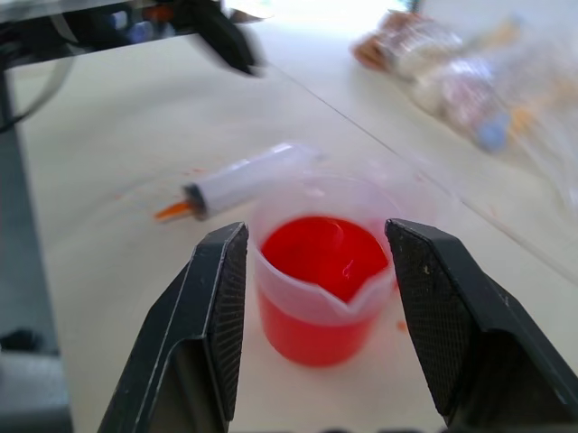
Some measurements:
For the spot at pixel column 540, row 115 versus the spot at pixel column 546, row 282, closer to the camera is the spot at pixel column 546, row 282.
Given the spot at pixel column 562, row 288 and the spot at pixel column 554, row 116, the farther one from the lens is the spot at pixel column 554, row 116.
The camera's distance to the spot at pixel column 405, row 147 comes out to 43.5 cm.
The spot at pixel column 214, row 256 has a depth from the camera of 7.4 cm.
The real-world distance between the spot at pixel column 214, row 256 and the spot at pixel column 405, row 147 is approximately 40.7 cm.
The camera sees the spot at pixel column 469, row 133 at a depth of 44.0 cm.
